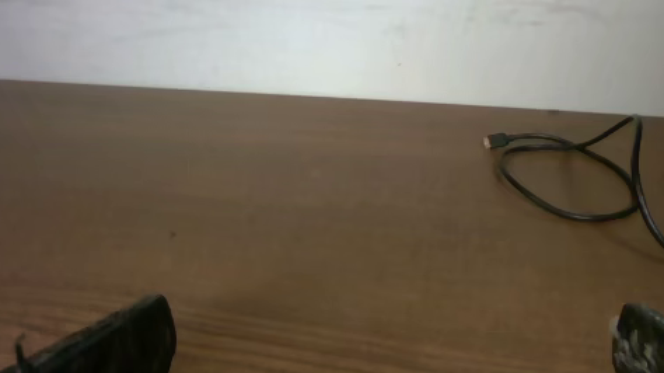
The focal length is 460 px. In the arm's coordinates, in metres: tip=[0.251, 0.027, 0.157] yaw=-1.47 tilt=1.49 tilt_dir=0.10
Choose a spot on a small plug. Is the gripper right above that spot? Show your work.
Small plug: pixel (496, 140)
Where the gripper would land: below the image
Gap right in the image ~ 0.110 m
Gap up in the image ~ 0.395 m
Image right, in the arm's axes = (cos(yaw), sin(yaw)) = (cos(-1.47), sin(-1.47)) = (0.101, -0.995)
Image up, in the arm's axes = (-sin(yaw), cos(yaw)) = (0.995, 0.101)
Move = gap right * image right + gap up * image up = 0.110 * (0.101, -0.995) + 0.395 * (0.995, 0.101) = (0.404, -0.070) m
Goal = tip + move = (0.251, 0.027) + (0.404, -0.070) = (0.655, -0.043) m
Distance to move = sqrt(0.404**2 + (-0.070)**2) = 0.410 m
Lined up (within 0.02 m)? 0.410 >= 0.02, so no
